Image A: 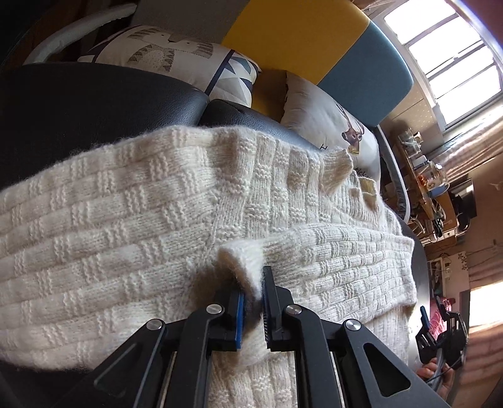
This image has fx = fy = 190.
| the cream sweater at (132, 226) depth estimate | 95 millimetres |
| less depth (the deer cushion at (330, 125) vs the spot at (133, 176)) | The spot at (133, 176) |
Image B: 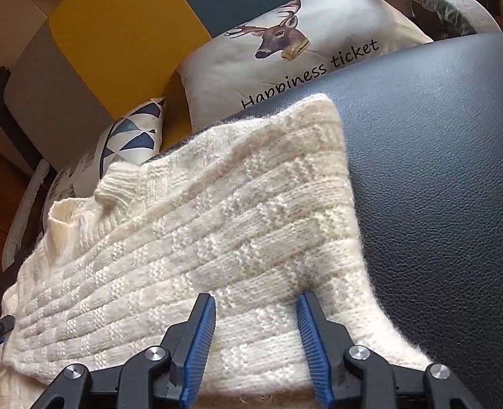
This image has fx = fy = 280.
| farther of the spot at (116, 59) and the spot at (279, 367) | The spot at (116, 59) |
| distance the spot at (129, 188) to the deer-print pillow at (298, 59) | 382 millimetres |
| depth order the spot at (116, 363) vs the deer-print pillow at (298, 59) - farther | The deer-print pillow at (298, 59) |
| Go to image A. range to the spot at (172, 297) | 97 millimetres |
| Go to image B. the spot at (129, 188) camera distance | 222 millimetres |
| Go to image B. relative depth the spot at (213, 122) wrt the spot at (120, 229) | 307 millimetres |
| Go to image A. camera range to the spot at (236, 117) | 192 millimetres |
